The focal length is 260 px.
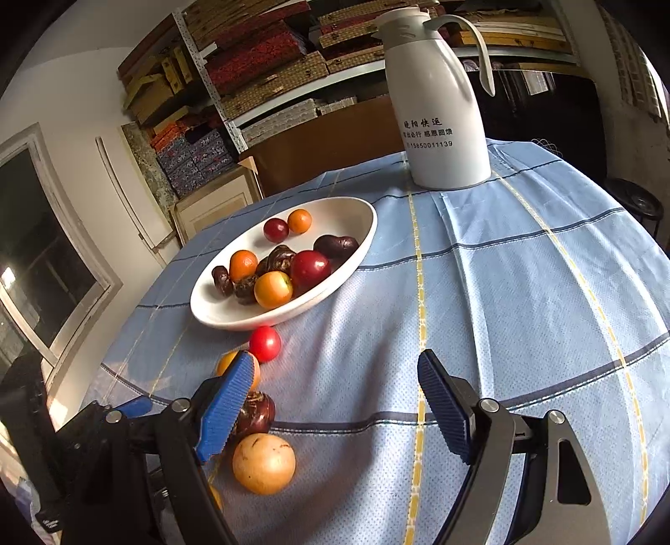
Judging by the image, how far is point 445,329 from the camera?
180 millimetres

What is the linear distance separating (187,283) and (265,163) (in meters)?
0.914

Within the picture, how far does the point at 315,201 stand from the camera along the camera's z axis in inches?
15.37

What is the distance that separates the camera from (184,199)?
4.216 feet

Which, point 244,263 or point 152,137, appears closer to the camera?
point 244,263

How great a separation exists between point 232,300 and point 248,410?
0.172m

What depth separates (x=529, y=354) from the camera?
13.5 centimetres

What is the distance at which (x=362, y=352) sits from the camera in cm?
19.3

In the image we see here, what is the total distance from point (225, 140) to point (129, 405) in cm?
139.1

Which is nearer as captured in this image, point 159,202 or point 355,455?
point 355,455

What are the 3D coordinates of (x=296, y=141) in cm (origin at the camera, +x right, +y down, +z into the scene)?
(-18.7, -67.1, 105.5)

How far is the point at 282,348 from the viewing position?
22.7 centimetres

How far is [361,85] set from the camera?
3.046 feet

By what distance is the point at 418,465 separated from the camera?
116mm

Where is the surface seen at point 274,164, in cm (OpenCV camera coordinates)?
(-30.3, -58.6, 113.1)

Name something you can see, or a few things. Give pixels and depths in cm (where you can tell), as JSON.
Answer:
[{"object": "small red round fruit", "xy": [265, 344], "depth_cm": 20.8}, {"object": "white oval ceramic plate", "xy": [348, 210], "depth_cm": 34.5}, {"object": "pale orange round fruit", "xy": [264, 463], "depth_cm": 12.0}, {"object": "light blue checked cloth", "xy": [524, 285], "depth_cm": 17.5}, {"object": "handle", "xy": [483, 58]}]

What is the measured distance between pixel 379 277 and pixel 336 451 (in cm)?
16.5
